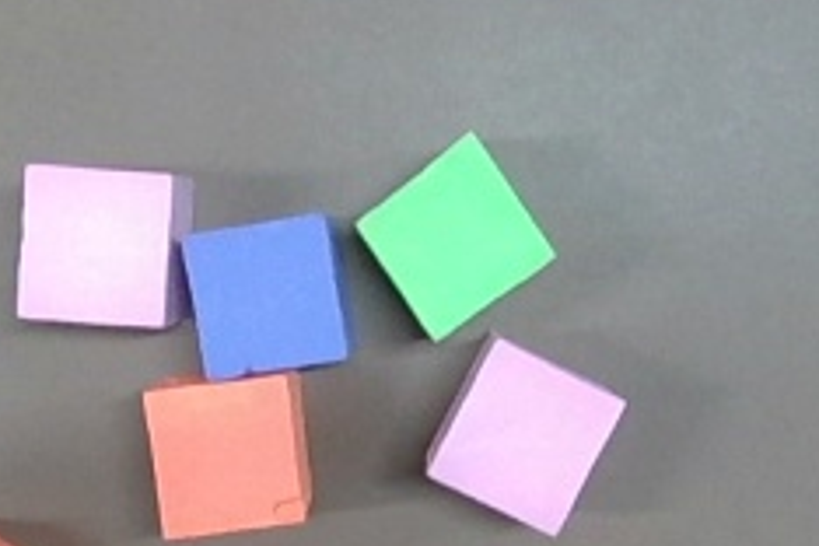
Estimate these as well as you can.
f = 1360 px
Q1. In this image, is the green block seen at (449, 232) narrower than 3 cm? Return a boolean.
A1. False

Q2. I'm about to grab the pink block seen at (526, 425). How wide is it, in cm?
A2. 5.9 cm.

